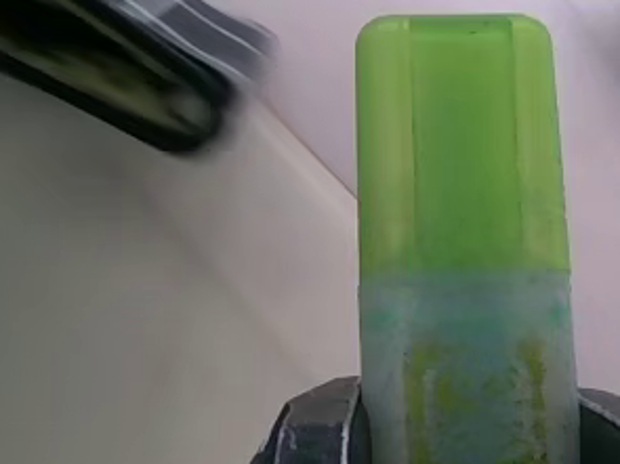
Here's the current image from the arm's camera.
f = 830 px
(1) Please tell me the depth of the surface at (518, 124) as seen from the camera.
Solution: 0.095 metres
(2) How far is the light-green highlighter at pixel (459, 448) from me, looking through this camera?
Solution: 0.082 metres
